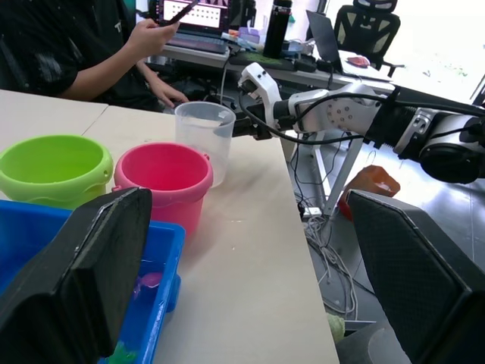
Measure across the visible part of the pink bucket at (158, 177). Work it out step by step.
Real size ≈ 10.3 cm
Edge pixels: (119, 160), (202, 197)
Size in the image = √((202 − 119)² + (197 − 160)²) = 91 px
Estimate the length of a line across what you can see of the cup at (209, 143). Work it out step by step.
Real size ≈ 8.4 cm
Edge pixels: (175, 138), (229, 147)
Size in the image = √((229 − 175)² + (147 − 138)²) = 55 px
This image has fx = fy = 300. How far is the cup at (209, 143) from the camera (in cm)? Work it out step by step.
Depth = focal length × real size / size in the image = 300 × 8.4 / 55 = 45.8 cm
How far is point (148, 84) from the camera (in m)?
1.103
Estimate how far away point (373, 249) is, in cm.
8.5
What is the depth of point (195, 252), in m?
0.369
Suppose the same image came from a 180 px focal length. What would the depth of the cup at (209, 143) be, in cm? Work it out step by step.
Depth = focal length × real size / size in the image = 180 × 8.4 / 55 = 27.5 cm
